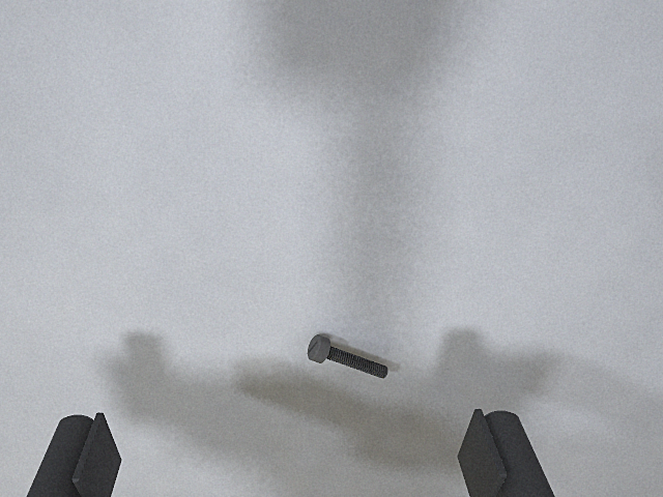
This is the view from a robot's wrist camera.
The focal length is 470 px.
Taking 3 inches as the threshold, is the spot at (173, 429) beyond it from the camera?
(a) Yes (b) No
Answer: a
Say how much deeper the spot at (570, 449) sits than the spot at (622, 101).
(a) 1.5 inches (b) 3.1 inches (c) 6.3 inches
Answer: b
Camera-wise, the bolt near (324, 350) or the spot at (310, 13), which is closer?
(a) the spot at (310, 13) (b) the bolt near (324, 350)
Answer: a
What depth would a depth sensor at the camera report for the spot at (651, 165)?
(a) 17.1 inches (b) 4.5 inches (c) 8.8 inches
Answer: b
